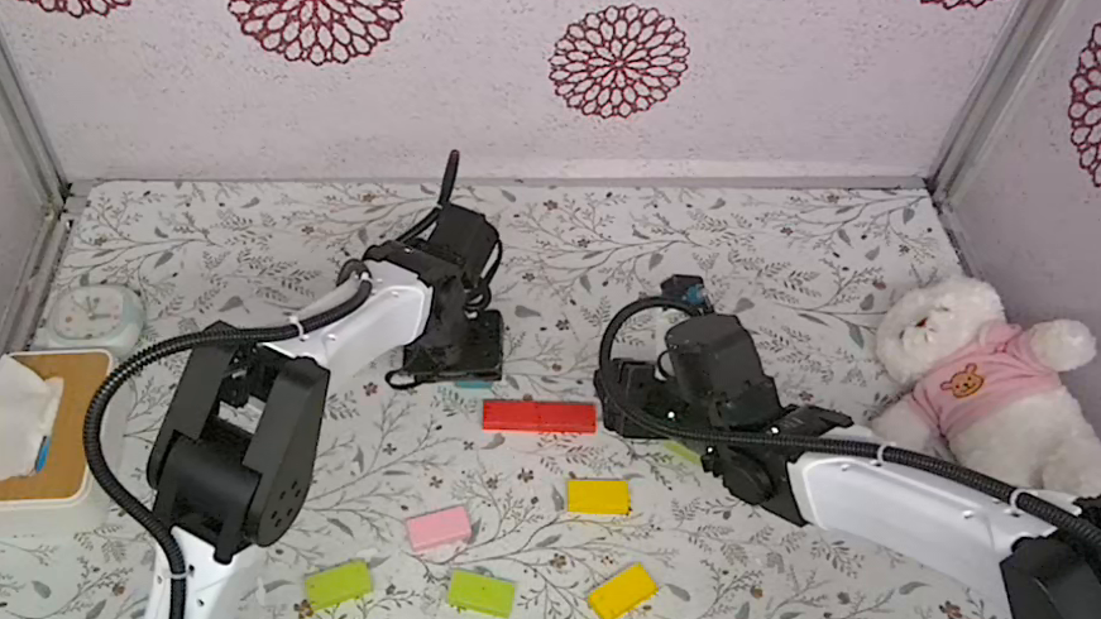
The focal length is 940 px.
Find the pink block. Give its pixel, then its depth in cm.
(451, 524), 93.3 cm
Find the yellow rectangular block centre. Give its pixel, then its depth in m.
(583, 495), 0.965 m
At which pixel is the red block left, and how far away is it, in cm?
(512, 416), 100.9 cm
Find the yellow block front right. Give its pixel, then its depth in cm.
(623, 591), 89.2 cm
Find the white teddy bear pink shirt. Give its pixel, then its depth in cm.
(981, 390), 92.9 cm
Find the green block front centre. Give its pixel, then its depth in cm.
(469, 591), 89.4 cm
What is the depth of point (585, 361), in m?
1.068
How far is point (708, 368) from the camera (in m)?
0.715
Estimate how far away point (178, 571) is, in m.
0.612
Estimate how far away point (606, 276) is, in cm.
115.3
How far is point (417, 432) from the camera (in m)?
1.005
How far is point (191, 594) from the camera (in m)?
0.618
